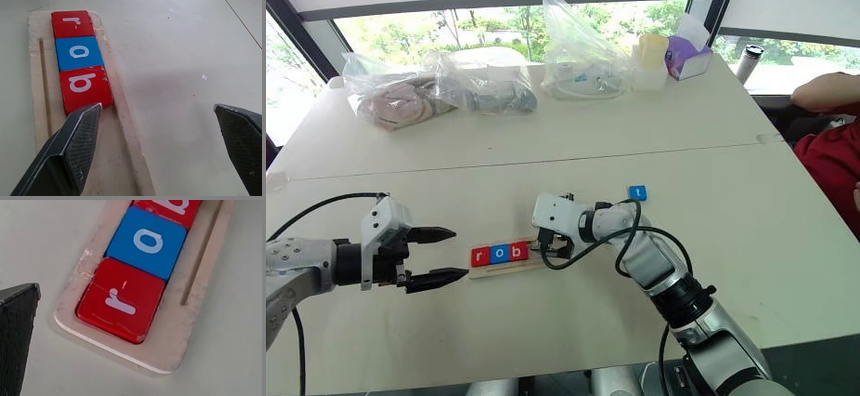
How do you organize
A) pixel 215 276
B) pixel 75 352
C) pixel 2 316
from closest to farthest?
pixel 2 316, pixel 75 352, pixel 215 276

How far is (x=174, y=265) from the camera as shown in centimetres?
16.4

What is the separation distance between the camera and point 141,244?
16.3 cm

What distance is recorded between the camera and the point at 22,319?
0.293ft

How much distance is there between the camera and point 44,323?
14.8 cm

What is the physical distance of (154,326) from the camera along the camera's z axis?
0.510ft

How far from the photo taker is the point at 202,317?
0.163 meters

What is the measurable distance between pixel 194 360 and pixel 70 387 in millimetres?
55

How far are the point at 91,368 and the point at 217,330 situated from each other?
0.198 ft

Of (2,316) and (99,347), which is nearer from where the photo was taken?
(2,316)

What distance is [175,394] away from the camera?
14.9 cm

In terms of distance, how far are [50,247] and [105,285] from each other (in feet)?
0.108

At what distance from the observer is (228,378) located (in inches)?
6.10

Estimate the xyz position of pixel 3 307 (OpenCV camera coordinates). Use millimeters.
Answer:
(-29, 2, 77)

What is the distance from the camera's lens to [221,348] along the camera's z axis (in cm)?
15.9

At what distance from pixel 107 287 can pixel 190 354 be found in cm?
4.8

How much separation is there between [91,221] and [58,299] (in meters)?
0.045

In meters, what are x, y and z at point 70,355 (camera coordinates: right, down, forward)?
(-0.025, 0.024, 0.146)

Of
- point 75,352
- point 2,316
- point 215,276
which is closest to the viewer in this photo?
point 2,316

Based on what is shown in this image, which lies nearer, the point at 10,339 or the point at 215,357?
the point at 10,339

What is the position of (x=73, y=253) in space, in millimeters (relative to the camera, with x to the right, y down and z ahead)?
(-27, -21, 163)

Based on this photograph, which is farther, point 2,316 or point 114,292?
point 114,292

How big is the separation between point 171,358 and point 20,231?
3.60 inches
